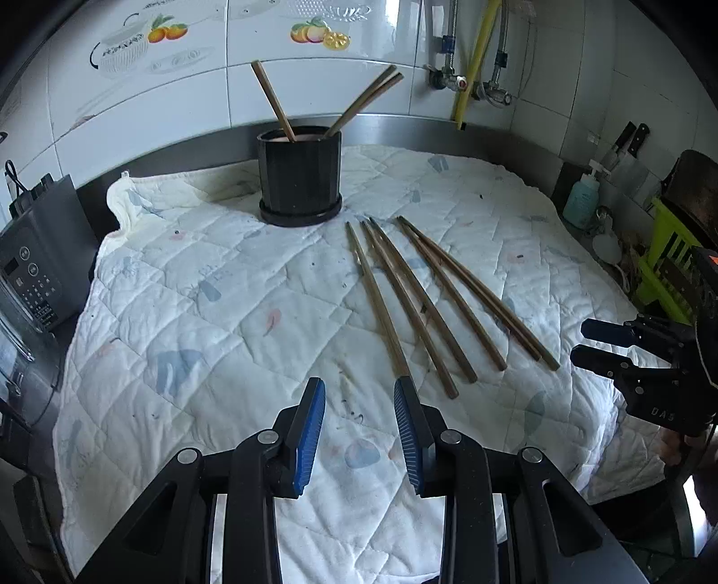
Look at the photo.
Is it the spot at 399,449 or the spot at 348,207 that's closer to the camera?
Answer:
It looks like the spot at 399,449 is nearer.
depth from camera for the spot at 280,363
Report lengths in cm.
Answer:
19.6 centimetres or so.
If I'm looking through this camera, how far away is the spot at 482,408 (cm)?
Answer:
Approximately 18.0 centimetres.
